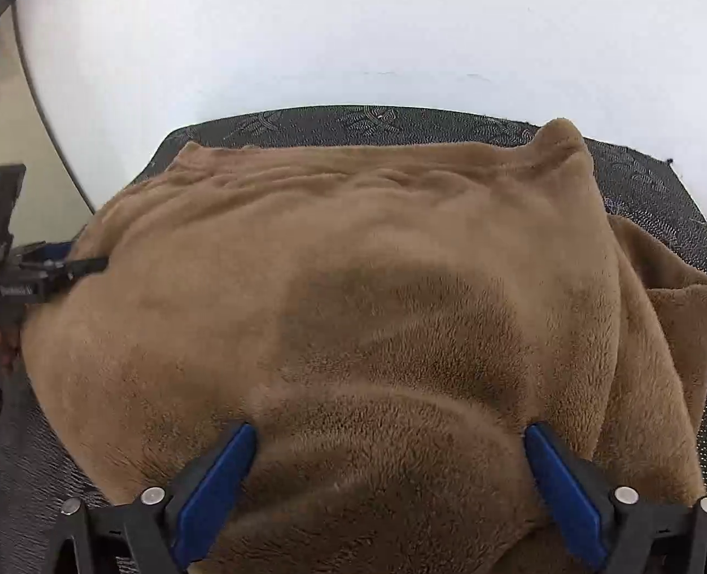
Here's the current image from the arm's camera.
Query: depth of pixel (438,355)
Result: 0.117 m
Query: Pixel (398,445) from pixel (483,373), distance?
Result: 0.041 m
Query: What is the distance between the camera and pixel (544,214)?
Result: 0.164 m
